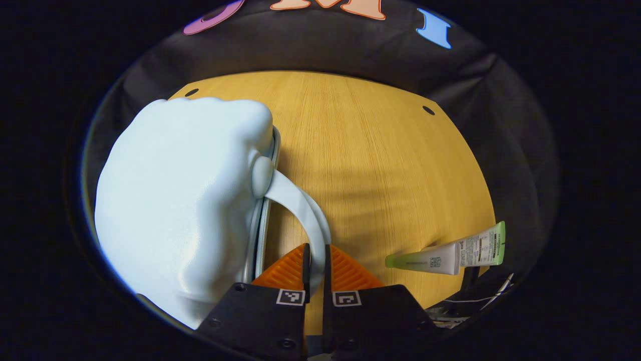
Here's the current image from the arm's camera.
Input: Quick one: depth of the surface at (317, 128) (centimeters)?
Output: 28.3 centimeters
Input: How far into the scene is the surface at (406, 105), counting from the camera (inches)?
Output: 15.6 inches
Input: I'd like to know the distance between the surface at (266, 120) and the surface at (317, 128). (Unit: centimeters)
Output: 16.9 centimeters
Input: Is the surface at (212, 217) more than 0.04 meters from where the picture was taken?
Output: yep
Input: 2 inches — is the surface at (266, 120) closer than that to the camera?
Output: nope
